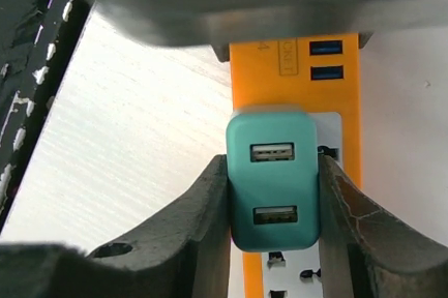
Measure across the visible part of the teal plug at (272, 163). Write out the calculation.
True size ≈ 4.0 cm
Edge pixels: (271, 107), (274, 249)
Apparent size = √((274 - 271)² + (249 - 107)²) = 142 px
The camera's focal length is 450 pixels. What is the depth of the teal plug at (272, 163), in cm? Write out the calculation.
Depth = focal length × true size / apparent size = 450 × 4.0 / 142 = 12.7 cm
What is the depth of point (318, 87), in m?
0.162
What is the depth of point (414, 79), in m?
0.199
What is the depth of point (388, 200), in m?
0.208
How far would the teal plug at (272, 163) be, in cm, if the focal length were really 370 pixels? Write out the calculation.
Depth = focal length × true size / apparent size = 370 × 4.0 / 142 = 10.4 cm
